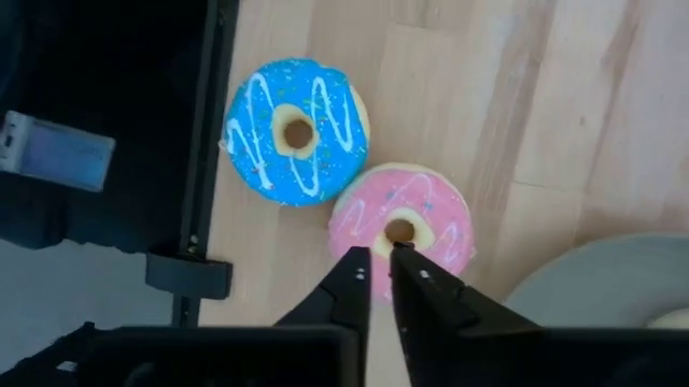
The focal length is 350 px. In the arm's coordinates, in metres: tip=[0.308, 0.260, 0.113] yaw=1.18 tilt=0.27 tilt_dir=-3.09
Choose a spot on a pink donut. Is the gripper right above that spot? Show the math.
Pink donut: pixel (403, 192)
Where the gripper would land: (382, 210)
Gap right in the image ≈ 0.011 m
Gap up in the image ≈ 0.010 m
Image right, in the arm's axes = (cos(yaw), sin(yaw)) = (cos(1.18), sin(1.18)) = (0.381, 0.925)
Image up, in the arm's axes = (-sin(yaw), cos(yaw)) = (-0.925, 0.381)
Move = gap right · image right + gap up · image up = 0.011 · (0.381, 0.925) + 0.010 · (-0.925, 0.381) = (-0.005, 0.014) m
New position = tip + move = (0.308, 0.260) + (-0.005, 0.014) = (0.303, 0.274) m
Length of the move = √((-0.005)² + 0.014²) = 0.015 m
Lined up (within 0.02 m)? 0.015 < 0.02, so yes
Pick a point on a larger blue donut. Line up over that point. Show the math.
Larger blue donut: pixel (295, 89)
Where the gripper would land: (382, 210)
Gap right in the image ≈ -0.047 m
Gap up in the image ≈ 0.065 m
Image right, in the arm's axes = (cos(yaw), sin(yaw)) = (cos(1.18), sin(1.18)) = (0.381, 0.925)
Image up, in the arm's axes = (-sin(yaw), cos(yaw)) = (-0.925, 0.381)
Move = gap right · image right + gap up · image up = -0.047 · (0.381, 0.925) + 0.065 · (-0.925, 0.381) = (-0.078, -0.019) m
New position = tip + move = (0.308, 0.260) + (-0.078, -0.019) = (0.230, 0.241) m
Length of the move = √((-0.078)² + (-0.019)²) = 0.080 m
Lined up before moving (within 0.02 m)? 0.080 ≥ 0.02, so no
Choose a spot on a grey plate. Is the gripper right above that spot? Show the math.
Grey plate: pixel (614, 284)
Where the gripper would land: (382, 210)
Gap right in the image ≈ 0.144 m
Gap up in the image ≈ -0.049 m
Image right, in the arm's axes = (cos(yaw), sin(yaw)) = (cos(1.18), sin(1.18)) = (0.381, 0.925)
Image up, in the arm's axes = (-sin(yaw), cos(yaw)) = (-0.925, 0.381)
Move = gap right · image right + gap up · image up = 0.144 · (0.381, 0.925) + (-0.049) · (-0.925, 0.381) = (0.100, 0.115) m
New position = tip + move = (0.308, 0.260) + (0.100, 0.115) = (0.408, 0.375) m
Length of the move = √(0.100² + 0.115²) = 0.152 m
Lined up (within 0.02 m)? 0.152 ≥ 0.02, so no
